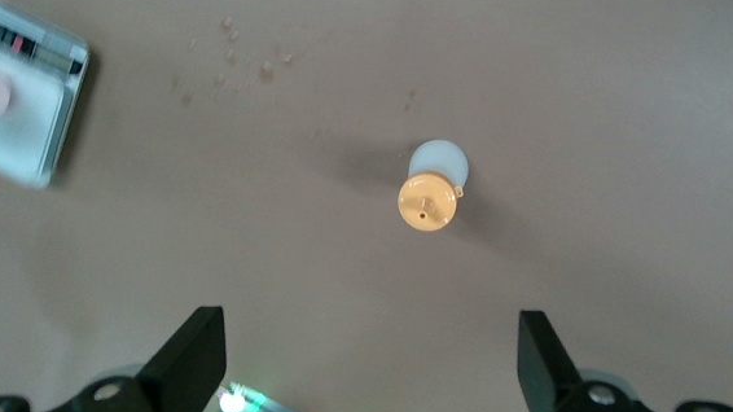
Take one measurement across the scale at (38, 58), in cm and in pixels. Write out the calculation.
True span: about 21.5 cm
Opposite edges: (40, 20), (40, 187)
Span in the image = 187 - 20 = 167 px
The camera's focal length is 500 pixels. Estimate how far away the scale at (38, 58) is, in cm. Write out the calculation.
Distance = focal length * true span / span in the image = 500 * 21.5 / 167 = 64.4 cm
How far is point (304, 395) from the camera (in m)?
0.676
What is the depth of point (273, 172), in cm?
63.7
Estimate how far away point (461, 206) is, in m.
0.612
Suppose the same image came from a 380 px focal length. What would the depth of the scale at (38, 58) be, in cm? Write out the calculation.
Distance = focal length * true span / span in the image = 380 * 21.5 / 167 = 48.9 cm
